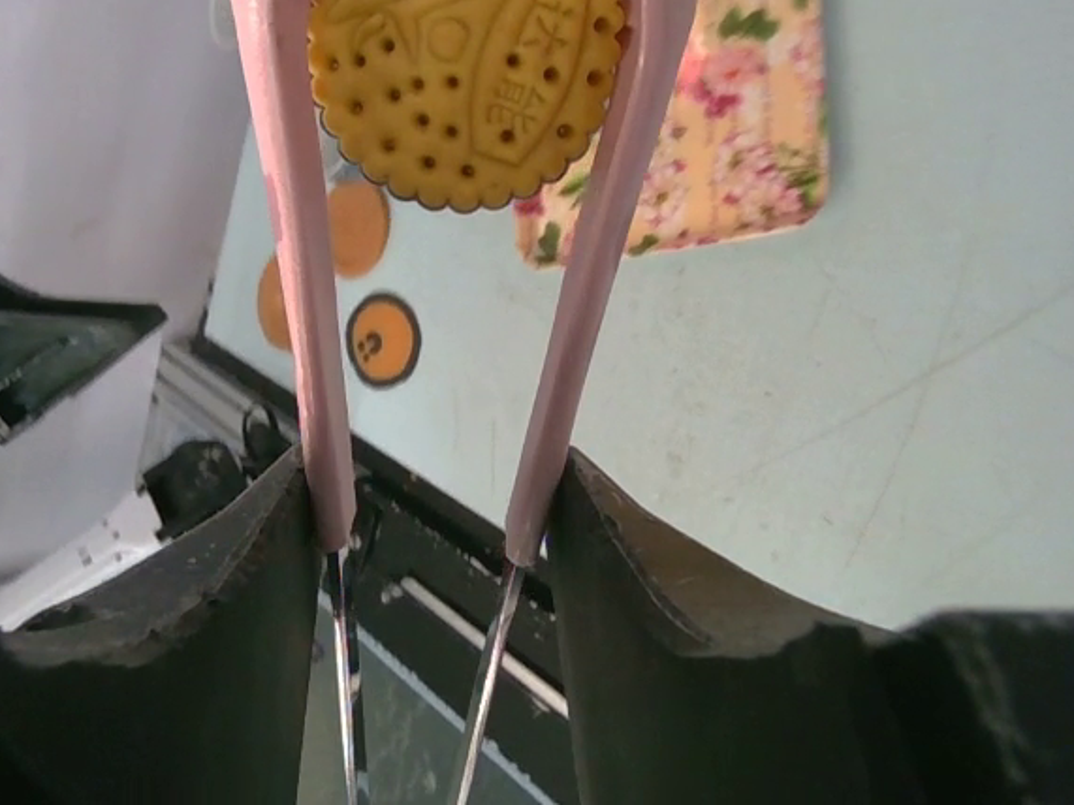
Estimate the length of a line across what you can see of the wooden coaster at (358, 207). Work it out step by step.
Real span ≈ 8.2 cm
Opposite edges: (357, 181), (364, 272)
Apparent span = √((364 − 357)² + (272 − 181)²) = 91 px
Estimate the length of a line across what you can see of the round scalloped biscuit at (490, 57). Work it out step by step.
Real span ≈ 4.3 cm
Opposite edges: (309, 57), (619, 57)
Apparent span = 619 − 309 = 310 px
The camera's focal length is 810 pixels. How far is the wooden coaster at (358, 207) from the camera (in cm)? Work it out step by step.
Distance from the camera = focal length × real span ÷ apparent span = 810 × 8.2 ÷ 91 = 73.0 cm
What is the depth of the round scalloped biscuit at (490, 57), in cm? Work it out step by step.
Distance from the camera = focal length × real span ÷ apparent span = 810 × 4.3 ÷ 310 = 11.2 cm
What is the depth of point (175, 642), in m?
0.061
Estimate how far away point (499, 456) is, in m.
0.610
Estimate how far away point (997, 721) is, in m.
0.030
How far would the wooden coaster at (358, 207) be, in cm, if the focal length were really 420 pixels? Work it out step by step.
Distance from the camera = focal length × real span ÷ apparent span = 420 × 8.2 ÷ 91 = 37.8 cm
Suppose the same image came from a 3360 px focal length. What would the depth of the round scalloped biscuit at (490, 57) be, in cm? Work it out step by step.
Distance from the camera = focal length × real span ÷ apparent span = 3360 × 4.3 ÷ 310 = 46.6 cm
